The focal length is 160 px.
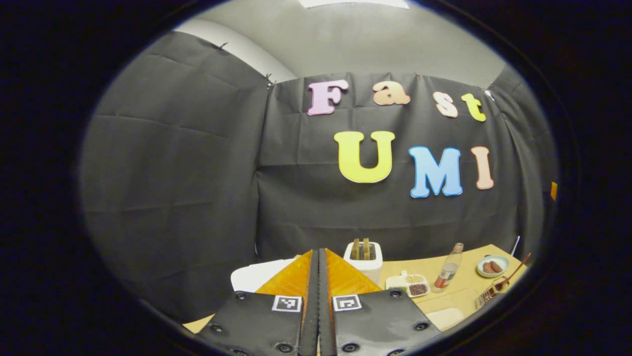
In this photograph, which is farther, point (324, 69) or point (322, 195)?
point (324, 69)

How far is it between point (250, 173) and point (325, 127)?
0.62m

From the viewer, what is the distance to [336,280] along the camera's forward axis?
3.63 inches

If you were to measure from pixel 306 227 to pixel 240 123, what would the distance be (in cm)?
88.9

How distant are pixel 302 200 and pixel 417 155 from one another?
0.74 m

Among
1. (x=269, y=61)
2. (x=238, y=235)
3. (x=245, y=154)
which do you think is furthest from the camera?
(x=269, y=61)

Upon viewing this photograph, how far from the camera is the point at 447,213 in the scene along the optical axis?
68.8cm

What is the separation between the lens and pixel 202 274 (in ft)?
1.87

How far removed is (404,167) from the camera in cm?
80.3

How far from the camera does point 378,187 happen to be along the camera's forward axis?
0.84m

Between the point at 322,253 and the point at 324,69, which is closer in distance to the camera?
the point at 322,253

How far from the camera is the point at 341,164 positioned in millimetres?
909

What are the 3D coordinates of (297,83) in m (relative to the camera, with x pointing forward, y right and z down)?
(1.174, -0.165, -0.935)

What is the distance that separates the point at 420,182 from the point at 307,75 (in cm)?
316.8

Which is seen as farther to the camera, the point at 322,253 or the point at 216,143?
the point at 216,143

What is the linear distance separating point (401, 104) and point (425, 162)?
46.2cm

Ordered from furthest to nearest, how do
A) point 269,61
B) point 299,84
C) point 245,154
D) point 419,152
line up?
point 269,61 > point 299,84 > point 245,154 > point 419,152

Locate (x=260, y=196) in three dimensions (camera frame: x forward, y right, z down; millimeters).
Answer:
(1050, -385, 141)

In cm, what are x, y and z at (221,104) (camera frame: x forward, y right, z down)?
(78.5, -59.9, -52.7)

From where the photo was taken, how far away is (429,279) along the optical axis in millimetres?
399

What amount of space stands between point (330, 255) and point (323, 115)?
1063 mm

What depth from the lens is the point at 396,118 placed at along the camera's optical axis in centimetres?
85.1

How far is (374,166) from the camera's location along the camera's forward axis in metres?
0.86
